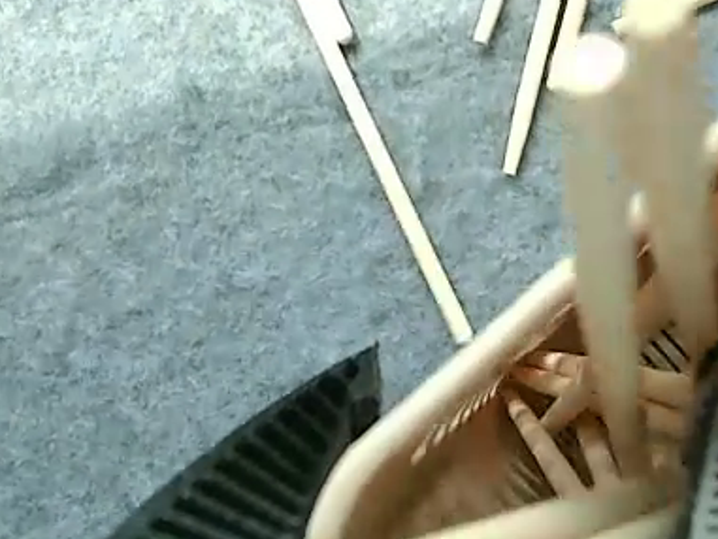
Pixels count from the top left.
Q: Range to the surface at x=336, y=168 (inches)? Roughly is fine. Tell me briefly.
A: 9 in from the camera.
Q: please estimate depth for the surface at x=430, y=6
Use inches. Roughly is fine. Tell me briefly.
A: I'd say 9 in.
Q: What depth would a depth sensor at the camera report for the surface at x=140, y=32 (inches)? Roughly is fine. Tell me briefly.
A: Depth: 10 in.
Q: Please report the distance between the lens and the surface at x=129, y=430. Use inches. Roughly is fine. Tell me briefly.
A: 10 in.
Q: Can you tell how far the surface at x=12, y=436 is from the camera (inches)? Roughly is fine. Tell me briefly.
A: Looks like 10 in.
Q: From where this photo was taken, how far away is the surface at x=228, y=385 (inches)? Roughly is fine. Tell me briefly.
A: I'd estimate 10 in.
